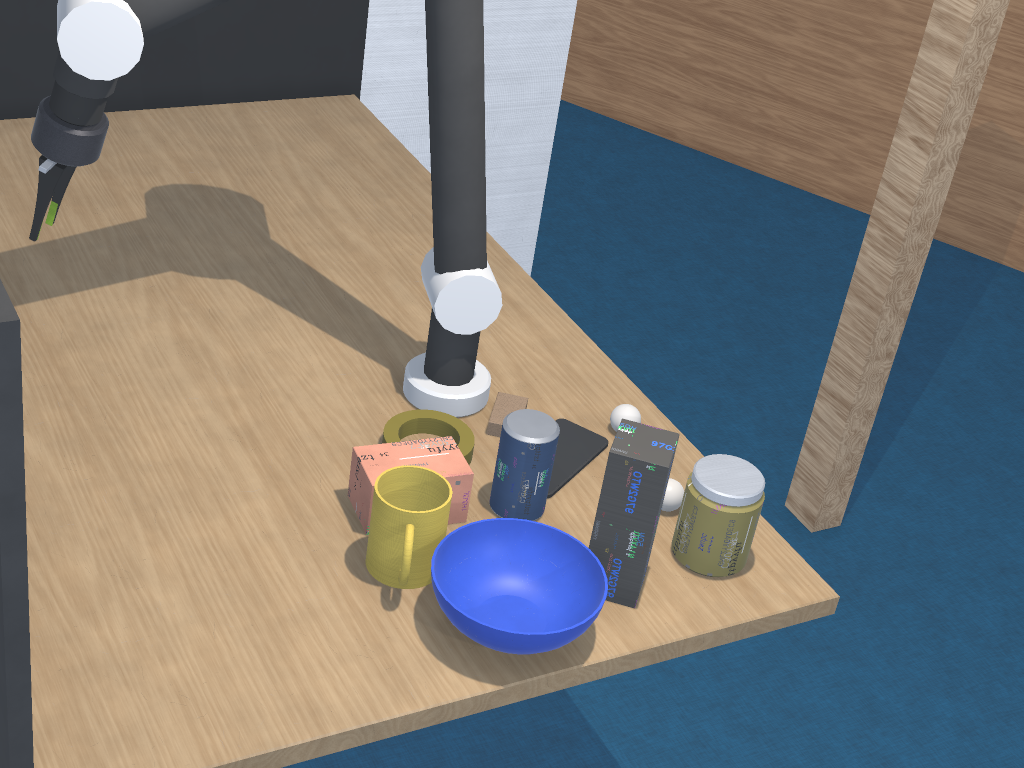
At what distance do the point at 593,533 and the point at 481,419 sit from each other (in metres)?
0.351

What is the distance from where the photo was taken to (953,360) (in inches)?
157.30

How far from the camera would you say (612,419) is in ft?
6.631

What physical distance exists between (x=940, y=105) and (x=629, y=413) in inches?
43.77

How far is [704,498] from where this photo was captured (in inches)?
69.65

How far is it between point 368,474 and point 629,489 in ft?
0.986

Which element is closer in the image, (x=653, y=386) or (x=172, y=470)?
(x=172, y=470)

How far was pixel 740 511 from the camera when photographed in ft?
5.783

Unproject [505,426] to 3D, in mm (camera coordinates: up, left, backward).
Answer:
(-48, 7, -1801)

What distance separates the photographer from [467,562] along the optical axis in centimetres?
173.4

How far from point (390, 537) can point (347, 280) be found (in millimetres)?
663

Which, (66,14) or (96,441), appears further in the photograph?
(96,441)

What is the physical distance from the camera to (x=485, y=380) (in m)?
2.033

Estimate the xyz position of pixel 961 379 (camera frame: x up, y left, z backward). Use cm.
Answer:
(1.1, -111.2, -392.1)

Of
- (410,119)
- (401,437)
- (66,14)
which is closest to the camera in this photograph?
(66,14)

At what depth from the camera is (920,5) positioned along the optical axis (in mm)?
4326

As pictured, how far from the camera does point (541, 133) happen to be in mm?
3448
